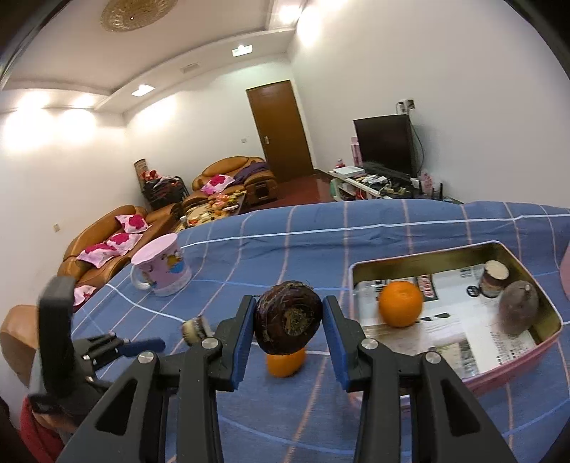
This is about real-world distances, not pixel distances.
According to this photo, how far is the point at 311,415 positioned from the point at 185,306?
0.798ft

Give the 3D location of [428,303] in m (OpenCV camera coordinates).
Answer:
(0.153, 0.063, 0.195)

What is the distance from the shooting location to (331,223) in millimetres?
312

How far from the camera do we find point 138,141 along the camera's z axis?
3385mm

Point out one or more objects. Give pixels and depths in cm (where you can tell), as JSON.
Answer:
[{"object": "dark brown taro", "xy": [288, 322], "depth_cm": 10.1}, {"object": "brown fruit", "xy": [518, 311]}, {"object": "pink tin box", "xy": [513, 360]}]

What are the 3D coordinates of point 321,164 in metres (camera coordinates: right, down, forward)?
(0.638, -1.515, 3.869)

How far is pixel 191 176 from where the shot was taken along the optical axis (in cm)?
389.7

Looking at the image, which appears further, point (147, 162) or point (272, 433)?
point (147, 162)

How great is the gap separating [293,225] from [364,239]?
0.112 metres

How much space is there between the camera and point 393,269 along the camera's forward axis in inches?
8.68

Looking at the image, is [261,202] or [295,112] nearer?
[261,202]

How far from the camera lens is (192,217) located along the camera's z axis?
77.10 inches

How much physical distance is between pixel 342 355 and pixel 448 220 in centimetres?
26.6

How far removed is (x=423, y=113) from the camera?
1.060 m

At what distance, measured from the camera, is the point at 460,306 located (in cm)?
17.4

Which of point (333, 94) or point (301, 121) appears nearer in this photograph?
point (333, 94)

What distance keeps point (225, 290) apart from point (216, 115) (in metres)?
4.292

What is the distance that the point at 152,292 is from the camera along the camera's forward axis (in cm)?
36.5
